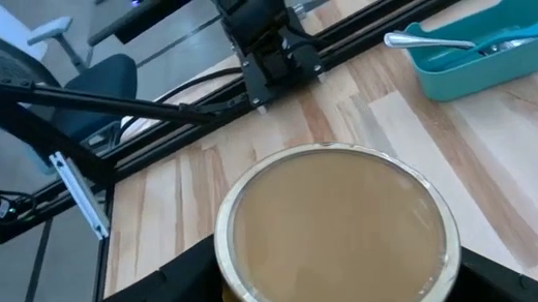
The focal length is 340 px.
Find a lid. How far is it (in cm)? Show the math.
Position in the image: (338, 238)
Endpoints: (215, 243), (457, 243)
Apparent span = 457 − 215 = 242 px
Actual span ≈ 5.8 cm
Depth = focal length × actual span ÷ apparent span = 340 × 5.8 ÷ 242 = 8.1 cm
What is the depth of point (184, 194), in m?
0.519
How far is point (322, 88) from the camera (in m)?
0.514
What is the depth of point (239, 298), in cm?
7.2
